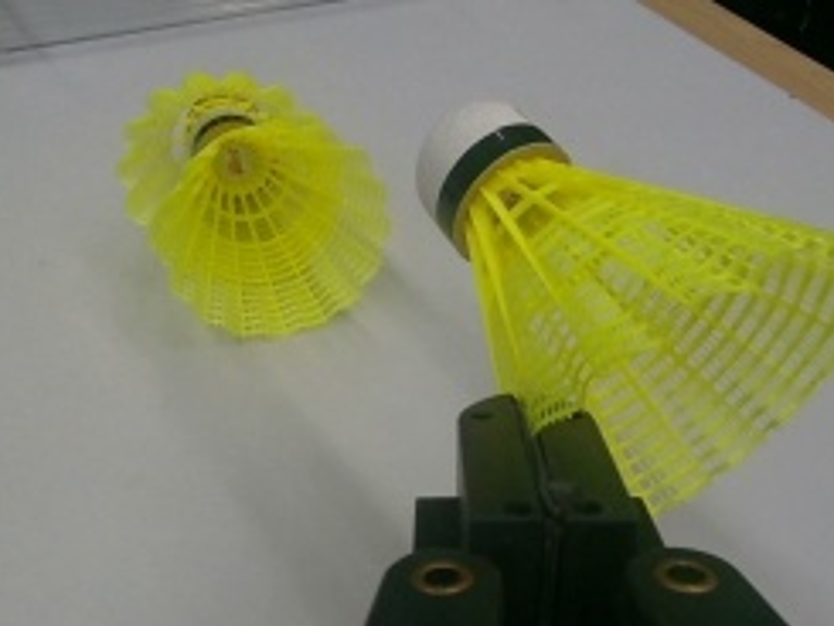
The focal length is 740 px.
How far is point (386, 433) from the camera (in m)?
0.210
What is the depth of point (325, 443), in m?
0.205
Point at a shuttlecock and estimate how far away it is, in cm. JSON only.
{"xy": [257, 195], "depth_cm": 24.7}
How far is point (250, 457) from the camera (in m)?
0.198
